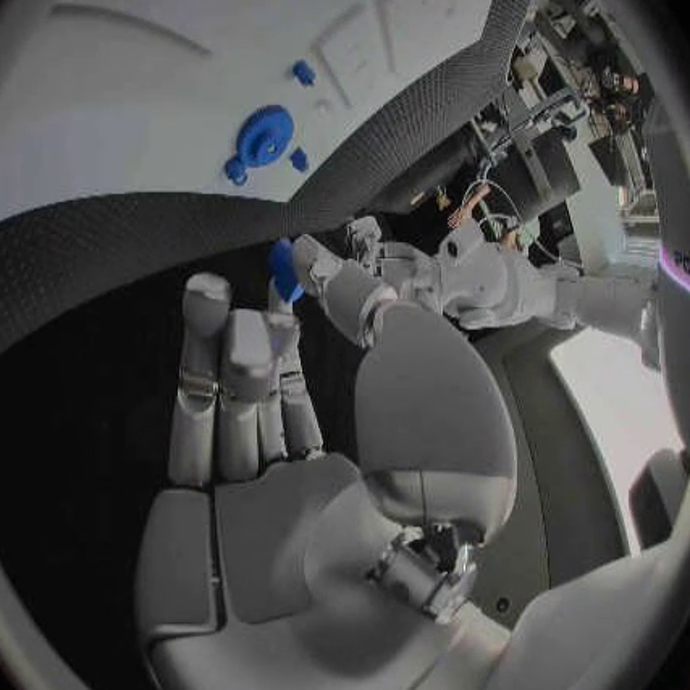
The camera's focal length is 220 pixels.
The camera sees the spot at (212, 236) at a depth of 268 mm.
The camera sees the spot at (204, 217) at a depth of 218 mm.
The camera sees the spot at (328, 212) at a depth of 529 mm.
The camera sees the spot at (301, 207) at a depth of 401 mm.
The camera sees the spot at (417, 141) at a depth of 427 mm.
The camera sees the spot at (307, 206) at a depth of 411 mm.
